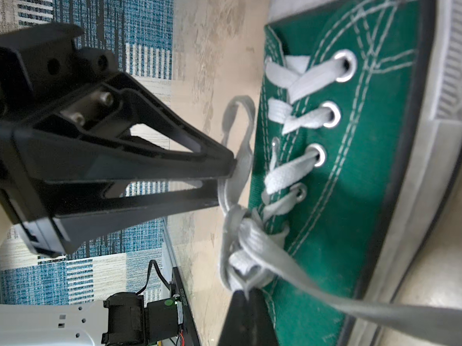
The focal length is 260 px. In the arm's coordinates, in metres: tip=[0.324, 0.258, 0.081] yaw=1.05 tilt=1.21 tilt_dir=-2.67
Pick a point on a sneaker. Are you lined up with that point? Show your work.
Sneaker: at (373, 99)
Spot straight below the gripper: (317, 290)
Offset right in the image ~ 0.032 m
Offset up in the image ~ 0.067 m
Image right, in the arm's axes = (cos(yaw), sin(yaw)) = (cos(1.05), sin(1.05)) = (0.498, 0.867)
Image up, in the arm's axes = (-sin(yaw), cos(yaw)) = (-0.867, 0.498)
Move = offset right * image right + offset up * image up = 0.032 * (0.498, 0.867) + 0.067 * (-0.867, 0.498) = (-0.042, 0.061) m
Target = tip + move = (0.324, 0.258) + (-0.042, 0.061) = (0.282, 0.319) m
Distance to move = sqrt((-0.042)**2 + 0.061**2) = 0.074 m
Lined up (within 0.02 m)? 0.074 >= 0.02, so no
